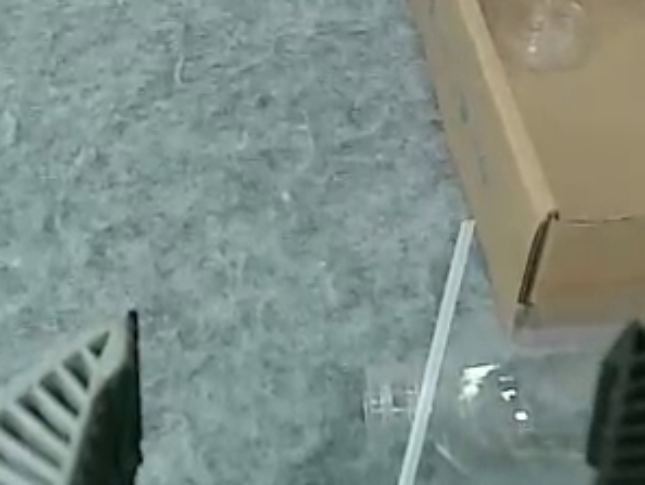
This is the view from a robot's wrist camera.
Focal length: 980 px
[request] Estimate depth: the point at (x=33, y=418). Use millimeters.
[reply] 102
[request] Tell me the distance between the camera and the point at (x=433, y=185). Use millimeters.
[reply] 323
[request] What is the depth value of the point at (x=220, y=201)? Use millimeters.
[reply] 323
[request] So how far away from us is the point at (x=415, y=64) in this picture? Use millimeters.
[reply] 360
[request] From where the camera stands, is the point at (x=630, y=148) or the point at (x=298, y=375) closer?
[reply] point at (x=298, y=375)
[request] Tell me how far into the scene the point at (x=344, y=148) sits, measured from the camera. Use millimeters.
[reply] 335
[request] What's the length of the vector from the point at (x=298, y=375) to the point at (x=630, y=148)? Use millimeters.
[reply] 142
